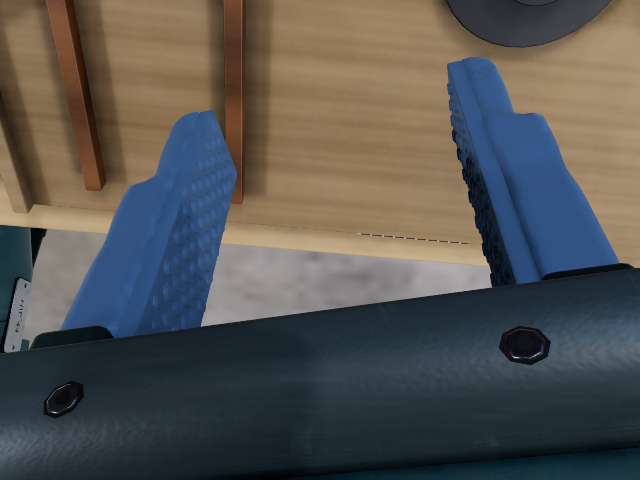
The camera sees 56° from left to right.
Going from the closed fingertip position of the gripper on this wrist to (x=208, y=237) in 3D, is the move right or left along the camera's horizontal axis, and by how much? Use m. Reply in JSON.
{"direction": "left", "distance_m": 0.028}

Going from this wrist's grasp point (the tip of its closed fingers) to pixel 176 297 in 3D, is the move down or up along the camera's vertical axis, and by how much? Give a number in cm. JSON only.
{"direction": "down", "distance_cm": 4.0}

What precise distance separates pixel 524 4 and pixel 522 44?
0.022 metres

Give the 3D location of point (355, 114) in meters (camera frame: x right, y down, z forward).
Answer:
(0.016, -0.057, 0.274)

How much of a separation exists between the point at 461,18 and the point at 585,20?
48mm

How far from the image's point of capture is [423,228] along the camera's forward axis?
31.7 centimetres

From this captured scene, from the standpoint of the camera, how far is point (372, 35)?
24.9cm

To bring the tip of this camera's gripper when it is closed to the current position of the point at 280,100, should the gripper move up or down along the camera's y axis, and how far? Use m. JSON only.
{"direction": "up", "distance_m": 0.033}

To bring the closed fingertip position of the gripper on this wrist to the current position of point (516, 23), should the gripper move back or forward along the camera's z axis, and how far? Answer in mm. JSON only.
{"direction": "forward", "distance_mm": 87}

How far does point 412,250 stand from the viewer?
0.340 metres

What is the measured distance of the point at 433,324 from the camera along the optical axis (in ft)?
0.209

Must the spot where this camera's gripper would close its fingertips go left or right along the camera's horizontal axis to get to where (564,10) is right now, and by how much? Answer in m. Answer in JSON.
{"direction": "right", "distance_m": 0.091}

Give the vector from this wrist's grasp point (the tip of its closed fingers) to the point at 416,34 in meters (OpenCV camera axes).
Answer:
(0.036, -0.056, 0.098)

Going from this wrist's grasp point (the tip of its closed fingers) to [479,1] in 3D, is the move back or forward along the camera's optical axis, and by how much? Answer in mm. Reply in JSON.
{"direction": "forward", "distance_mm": 82}

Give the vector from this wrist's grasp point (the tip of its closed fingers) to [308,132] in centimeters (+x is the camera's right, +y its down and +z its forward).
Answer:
(-0.9, -2.1, 13.1)

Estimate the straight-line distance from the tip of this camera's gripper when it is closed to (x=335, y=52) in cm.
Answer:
11.6

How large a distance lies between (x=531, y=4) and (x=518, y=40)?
0.78 inches

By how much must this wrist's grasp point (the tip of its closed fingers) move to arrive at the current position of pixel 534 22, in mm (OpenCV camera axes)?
(81, -56, 86)

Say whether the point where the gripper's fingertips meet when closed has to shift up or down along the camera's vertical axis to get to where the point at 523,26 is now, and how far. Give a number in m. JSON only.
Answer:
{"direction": "up", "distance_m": 0.055}

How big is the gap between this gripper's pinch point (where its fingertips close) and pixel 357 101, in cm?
12.5
